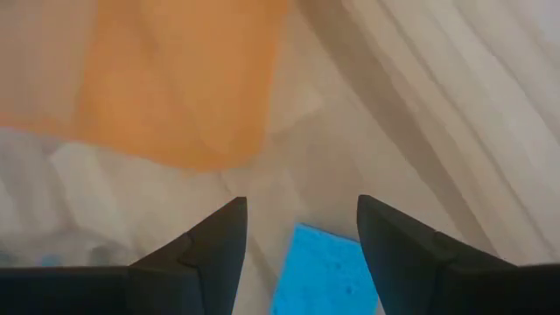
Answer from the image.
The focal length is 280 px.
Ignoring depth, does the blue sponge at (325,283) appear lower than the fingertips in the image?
yes
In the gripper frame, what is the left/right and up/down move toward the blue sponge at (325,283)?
2 cm right; 8 cm down
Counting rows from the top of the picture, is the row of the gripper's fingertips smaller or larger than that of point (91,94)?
larger
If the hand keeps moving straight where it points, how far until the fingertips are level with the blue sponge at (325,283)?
4 cm
